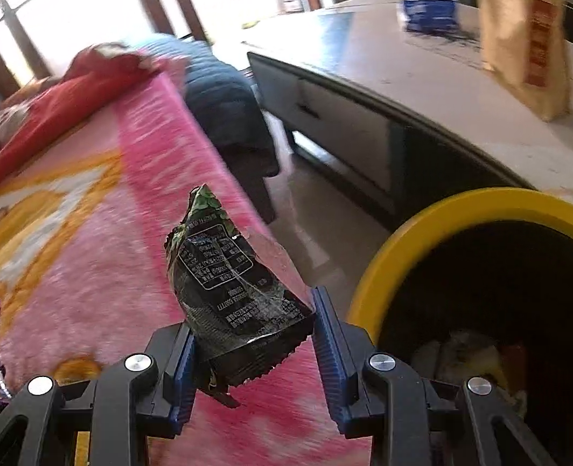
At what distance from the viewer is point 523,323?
0.997 ft

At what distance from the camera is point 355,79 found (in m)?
0.582

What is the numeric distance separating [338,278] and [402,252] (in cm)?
61.4

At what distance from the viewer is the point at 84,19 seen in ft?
3.675

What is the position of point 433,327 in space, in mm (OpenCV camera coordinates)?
(177, 112, 358)

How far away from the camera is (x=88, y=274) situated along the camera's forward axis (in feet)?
0.740

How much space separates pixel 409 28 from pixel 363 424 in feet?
2.895

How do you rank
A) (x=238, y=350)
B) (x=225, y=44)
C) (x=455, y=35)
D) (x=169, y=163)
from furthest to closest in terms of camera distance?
(x=225, y=44) > (x=455, y=35) > (x=169, y=163) > (x=238, y=350)

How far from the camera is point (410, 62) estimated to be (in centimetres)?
58.1

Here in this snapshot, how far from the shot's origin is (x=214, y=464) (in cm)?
12.8

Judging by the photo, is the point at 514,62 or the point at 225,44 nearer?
the point at 514,62

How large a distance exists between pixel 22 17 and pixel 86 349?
167.9 centimetres

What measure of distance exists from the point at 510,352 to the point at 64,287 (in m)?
0.479

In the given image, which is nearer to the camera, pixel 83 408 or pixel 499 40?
pixel 83 408

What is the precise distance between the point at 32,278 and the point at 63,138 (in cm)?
30.2

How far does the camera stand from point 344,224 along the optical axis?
94.3cm

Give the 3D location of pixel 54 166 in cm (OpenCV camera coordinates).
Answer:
(-32.2, -9.2, 37.4)

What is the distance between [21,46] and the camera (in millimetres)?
992

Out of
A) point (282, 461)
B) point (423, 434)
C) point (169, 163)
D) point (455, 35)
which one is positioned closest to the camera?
point (423, 434)

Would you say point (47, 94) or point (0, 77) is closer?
point (47, 94)

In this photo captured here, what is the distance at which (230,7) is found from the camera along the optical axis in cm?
216.5

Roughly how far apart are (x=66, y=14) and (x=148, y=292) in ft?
5.395

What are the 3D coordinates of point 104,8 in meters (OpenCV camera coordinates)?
(-0.850, -1.079, 1.144)
